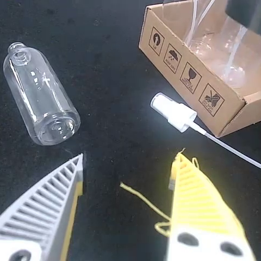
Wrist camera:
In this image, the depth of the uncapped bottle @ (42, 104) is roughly 0.19 metres.
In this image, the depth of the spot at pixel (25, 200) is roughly 0.10 metres.
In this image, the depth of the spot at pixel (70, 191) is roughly 0.11 metres.
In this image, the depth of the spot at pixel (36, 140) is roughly 0.20 metres.
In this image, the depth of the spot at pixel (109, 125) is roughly 0.24 metres.
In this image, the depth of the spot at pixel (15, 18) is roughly 0.32 metres.
